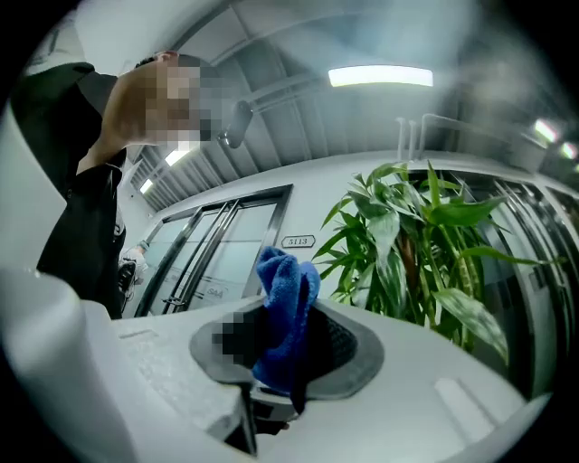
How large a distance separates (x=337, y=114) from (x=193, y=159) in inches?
107.31

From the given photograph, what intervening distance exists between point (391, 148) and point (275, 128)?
1.68 meters

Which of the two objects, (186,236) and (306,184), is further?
(186,236)

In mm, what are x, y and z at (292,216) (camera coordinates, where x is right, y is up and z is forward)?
(0, 123, 1229)

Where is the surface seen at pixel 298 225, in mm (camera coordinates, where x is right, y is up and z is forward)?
(52, 38, 1127)

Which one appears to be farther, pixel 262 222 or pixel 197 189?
pixel 197 189

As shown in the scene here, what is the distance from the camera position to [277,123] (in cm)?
163.7

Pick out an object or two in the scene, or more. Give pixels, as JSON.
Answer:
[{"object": "cloth", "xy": [284, 307]}, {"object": "plant", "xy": [425, 243]}]

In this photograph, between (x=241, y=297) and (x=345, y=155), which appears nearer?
(x=241, y=297)

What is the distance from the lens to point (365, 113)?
129.5 centimetres

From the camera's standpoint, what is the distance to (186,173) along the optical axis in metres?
2.52

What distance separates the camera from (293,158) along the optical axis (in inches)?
79.69

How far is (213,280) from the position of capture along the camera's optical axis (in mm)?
1109

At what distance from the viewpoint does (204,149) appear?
207.8 cm

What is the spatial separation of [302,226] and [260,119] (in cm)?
170.6

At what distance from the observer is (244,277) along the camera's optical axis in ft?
3.37

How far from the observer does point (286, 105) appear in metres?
1.43

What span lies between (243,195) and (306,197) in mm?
929
